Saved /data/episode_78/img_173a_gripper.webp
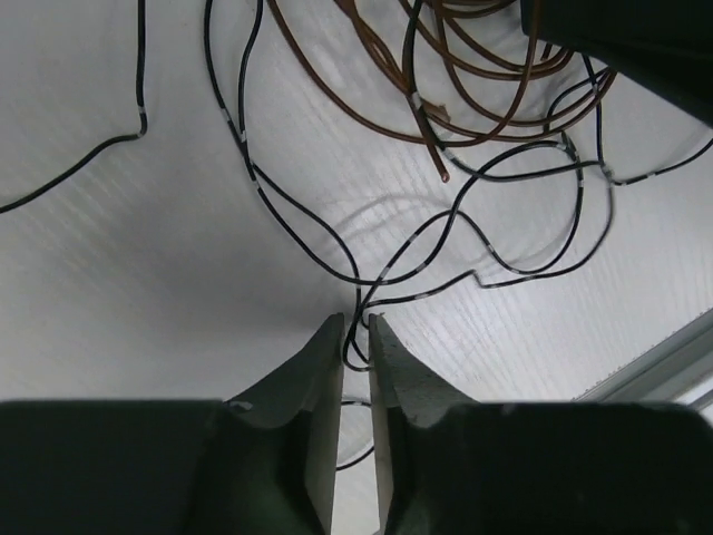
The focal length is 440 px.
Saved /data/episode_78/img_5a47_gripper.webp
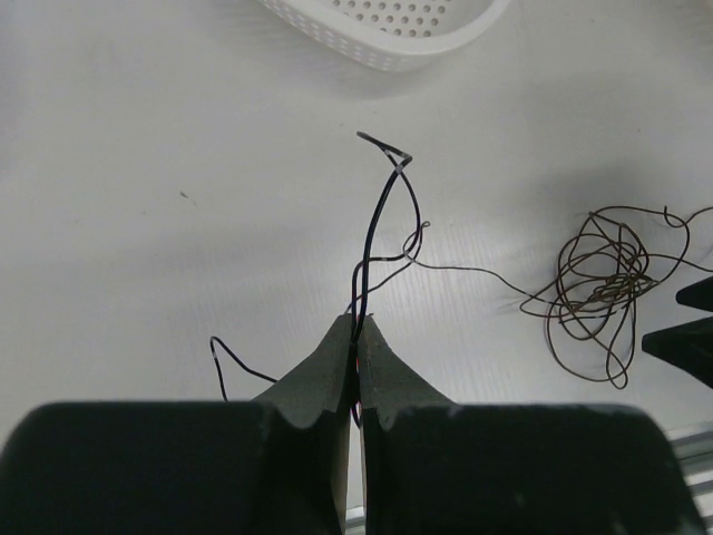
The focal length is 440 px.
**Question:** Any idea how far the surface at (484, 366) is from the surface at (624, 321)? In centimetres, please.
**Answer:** 13.0

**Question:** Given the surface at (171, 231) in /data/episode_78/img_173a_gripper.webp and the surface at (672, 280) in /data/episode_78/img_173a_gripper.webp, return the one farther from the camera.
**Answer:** surface at (672, 280) in /data/episode_78/img_173a_gripper.webp

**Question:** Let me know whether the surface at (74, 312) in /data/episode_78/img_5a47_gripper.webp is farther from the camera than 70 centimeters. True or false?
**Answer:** false

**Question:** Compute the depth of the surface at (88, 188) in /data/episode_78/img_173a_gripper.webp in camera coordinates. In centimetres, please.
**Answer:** 12.2

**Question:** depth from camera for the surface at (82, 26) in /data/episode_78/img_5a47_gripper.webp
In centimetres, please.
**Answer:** 33.4

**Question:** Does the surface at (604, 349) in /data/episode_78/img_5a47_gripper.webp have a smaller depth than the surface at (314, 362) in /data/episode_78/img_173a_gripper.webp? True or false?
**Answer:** false

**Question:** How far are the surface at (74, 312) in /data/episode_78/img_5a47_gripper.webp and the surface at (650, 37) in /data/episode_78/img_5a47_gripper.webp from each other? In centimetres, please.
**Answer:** 52.6

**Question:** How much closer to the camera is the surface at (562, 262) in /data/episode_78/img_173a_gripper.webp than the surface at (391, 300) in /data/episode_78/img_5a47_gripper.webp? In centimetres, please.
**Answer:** 19.4

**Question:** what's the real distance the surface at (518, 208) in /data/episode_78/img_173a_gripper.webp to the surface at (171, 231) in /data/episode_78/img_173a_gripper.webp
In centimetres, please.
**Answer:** 11.2

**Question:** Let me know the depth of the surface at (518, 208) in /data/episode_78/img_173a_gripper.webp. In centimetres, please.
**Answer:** 14.6

